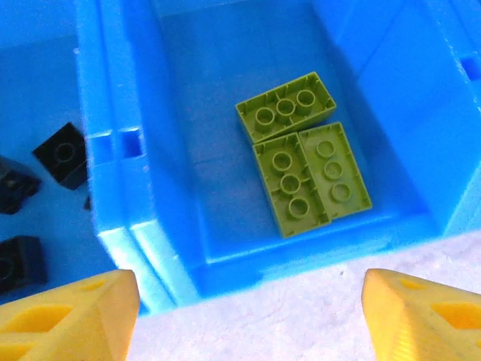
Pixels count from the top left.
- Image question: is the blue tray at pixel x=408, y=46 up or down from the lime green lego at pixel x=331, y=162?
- Up
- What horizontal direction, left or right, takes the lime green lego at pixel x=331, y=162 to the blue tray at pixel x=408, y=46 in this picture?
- Right
